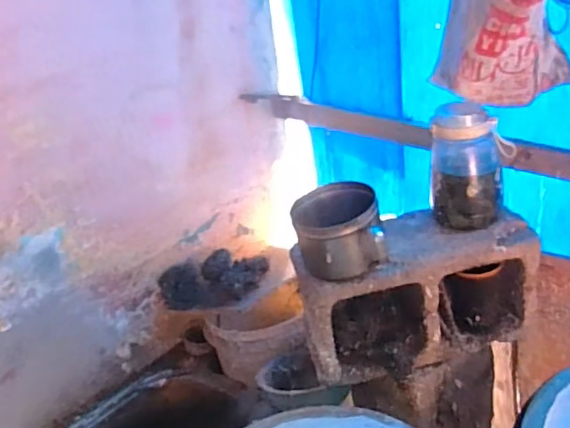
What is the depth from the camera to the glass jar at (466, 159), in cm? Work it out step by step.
Edges: (463, 102), (466, 231)
True span across the view ≈ 20.8 cm
Span in pixels = √((466 - 463)² + (231 - 102)²) = 129 px
Focal length ≈ 570 px
Distance = focal length · true span / span in pixels = 570 · 20.8 / 129 = 91.9 cm
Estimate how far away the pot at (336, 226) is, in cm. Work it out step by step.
Edges: (336, 182), (336, 282)
True span across the view ≈ 14.9 cm
Span in pixels = 282 - 182 = 100 px
Distance = focal length · true span / span in pixels = 570 · 14.9 / 100 = 84.9 cm
